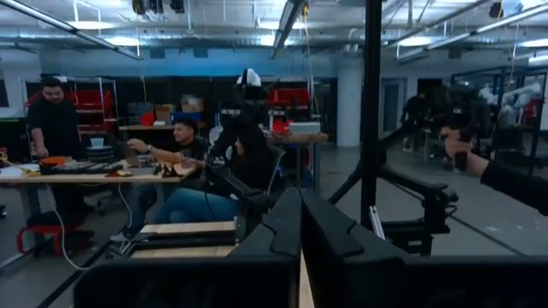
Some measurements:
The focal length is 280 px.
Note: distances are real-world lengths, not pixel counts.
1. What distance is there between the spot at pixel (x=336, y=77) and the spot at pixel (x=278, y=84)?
124.5 cm
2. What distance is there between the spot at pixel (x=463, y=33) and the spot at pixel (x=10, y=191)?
750.4 cm
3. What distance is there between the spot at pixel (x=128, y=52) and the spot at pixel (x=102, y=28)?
52.4 cm
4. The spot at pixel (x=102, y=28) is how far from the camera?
416.9 cm
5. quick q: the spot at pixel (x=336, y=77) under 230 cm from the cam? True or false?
False
